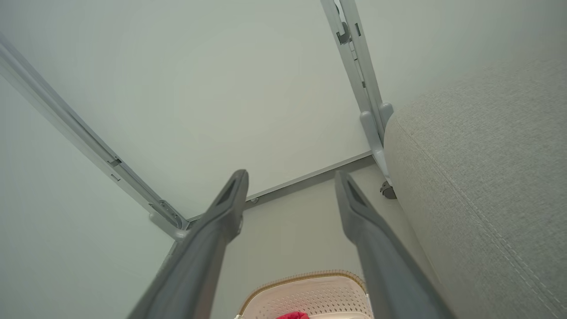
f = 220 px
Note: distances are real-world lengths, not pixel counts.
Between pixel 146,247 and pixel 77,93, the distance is 25.0 in.
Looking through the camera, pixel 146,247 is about 33.6 in away.
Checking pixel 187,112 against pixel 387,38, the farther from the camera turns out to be pixel 187,112.
